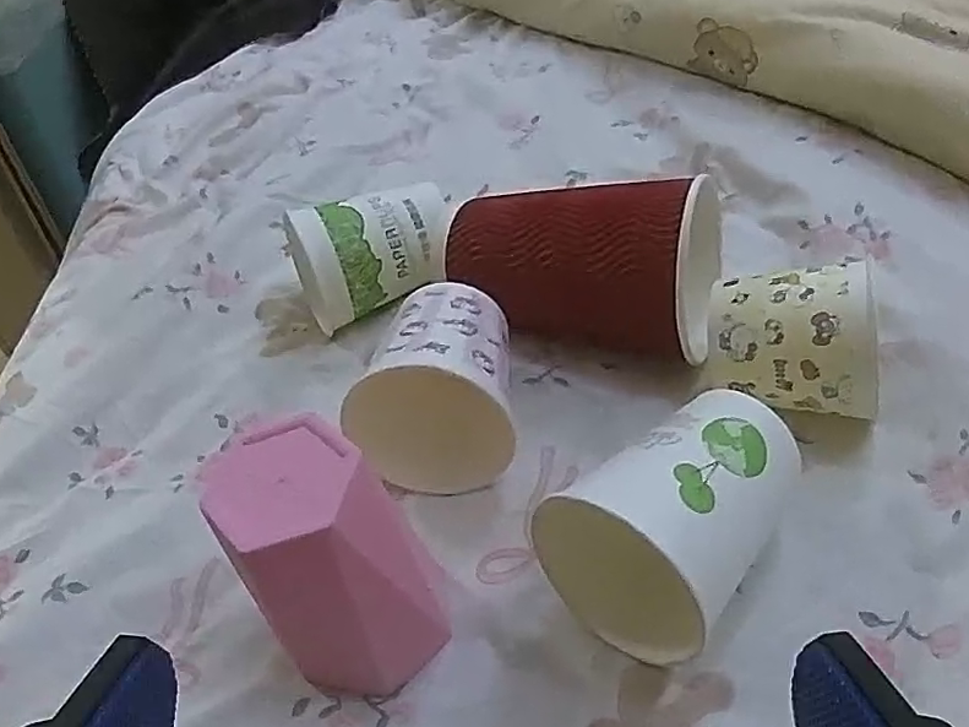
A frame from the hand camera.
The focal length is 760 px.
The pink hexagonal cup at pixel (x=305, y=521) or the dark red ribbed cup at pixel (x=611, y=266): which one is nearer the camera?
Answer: The pink hexagonal cup
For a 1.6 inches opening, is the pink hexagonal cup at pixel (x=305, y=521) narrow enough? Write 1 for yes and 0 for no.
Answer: 0
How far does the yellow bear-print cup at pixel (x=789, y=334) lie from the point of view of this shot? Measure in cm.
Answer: 27.7 centimeters
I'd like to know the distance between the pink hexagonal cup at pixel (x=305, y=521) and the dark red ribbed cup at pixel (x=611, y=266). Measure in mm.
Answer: 170 millimeters
